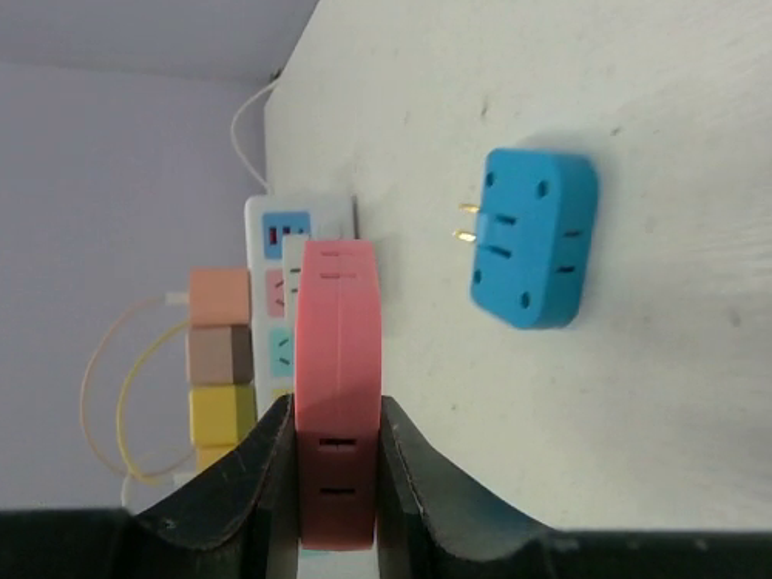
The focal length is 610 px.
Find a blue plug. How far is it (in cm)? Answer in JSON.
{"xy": [536, 215], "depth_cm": 21.3}
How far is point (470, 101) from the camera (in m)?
0.288
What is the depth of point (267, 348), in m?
0.403
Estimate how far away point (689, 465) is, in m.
0.175
